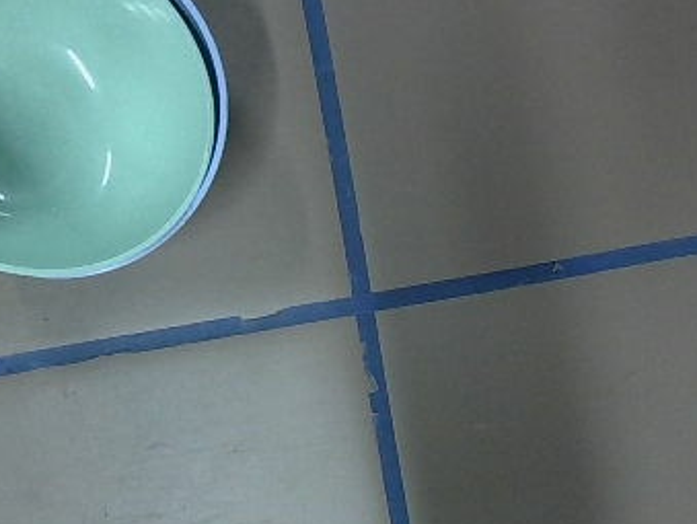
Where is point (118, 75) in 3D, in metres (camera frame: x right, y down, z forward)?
(-0.113, -0.092, 0.479)

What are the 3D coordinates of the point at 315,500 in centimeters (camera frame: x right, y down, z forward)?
(-1.8, 12.7, 50.0)

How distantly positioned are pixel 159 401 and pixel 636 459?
0.835 feet

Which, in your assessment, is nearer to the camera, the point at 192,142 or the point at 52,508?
the point at 192,142

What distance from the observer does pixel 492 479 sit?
50.0 centimetres

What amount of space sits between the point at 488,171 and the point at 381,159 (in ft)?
0.18

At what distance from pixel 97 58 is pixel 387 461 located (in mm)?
252

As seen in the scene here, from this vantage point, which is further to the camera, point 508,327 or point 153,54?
point 508,327

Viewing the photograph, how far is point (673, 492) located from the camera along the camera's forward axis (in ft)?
1.64

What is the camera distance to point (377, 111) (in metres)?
0.50

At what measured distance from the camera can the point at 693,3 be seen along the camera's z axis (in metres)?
0.49

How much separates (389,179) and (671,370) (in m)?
0.18

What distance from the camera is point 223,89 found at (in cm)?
43.5

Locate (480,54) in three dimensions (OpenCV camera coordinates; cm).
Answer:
(6.8, -10.6, 49.6)

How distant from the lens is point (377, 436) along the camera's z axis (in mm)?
500

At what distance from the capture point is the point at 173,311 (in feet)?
1.64

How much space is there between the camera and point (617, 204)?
19.56 inches

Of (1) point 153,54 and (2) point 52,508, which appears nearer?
(1) point 153,54

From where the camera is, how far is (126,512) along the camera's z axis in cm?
50.1

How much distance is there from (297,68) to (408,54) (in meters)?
0.06

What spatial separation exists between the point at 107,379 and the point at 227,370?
0.205ft
